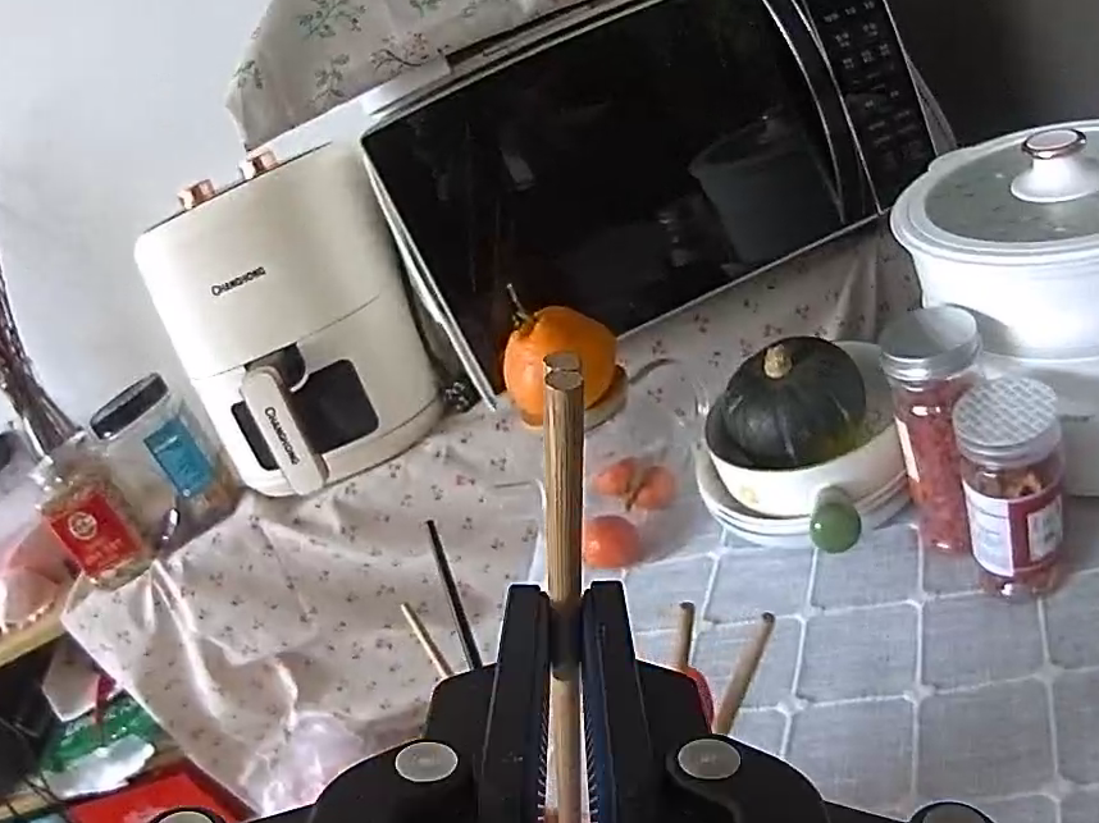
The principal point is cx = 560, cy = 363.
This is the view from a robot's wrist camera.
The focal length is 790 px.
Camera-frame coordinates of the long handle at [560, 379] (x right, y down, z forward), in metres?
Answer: (-0.002, -0.005, 0.134)
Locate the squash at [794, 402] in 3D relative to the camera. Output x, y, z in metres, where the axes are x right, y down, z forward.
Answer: (0.144, -0.002, 0.493)
